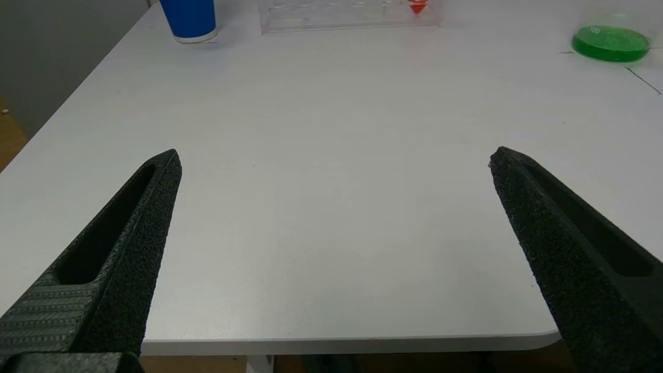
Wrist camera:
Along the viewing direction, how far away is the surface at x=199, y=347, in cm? 22.9 cm
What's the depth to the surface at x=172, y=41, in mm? 527 mm
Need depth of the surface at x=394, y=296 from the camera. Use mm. 246 mm
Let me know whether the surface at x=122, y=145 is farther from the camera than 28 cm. yes
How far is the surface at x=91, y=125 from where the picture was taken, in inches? 15.3 in
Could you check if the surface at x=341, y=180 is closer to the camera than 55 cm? yes
